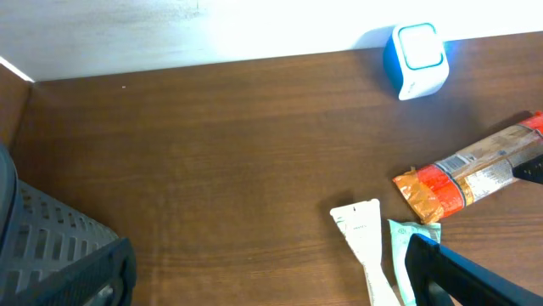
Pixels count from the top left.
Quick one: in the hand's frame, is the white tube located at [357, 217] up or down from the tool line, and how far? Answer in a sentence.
The up/down move of the end effector in its own frame that lines it up with the white tube located at [357, 217] is 8.3 in down.
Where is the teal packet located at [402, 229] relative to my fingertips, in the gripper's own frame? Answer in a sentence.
Move the gripper 8.1 in right, 8.9 in down and 10.4 in forward.
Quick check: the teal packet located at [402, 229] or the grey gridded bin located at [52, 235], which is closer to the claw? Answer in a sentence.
The grey gridded bin is the nearer one.
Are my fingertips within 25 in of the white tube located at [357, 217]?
yes
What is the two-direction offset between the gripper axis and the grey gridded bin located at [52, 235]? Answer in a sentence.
It's 8.9 in left and 4.9 in down.
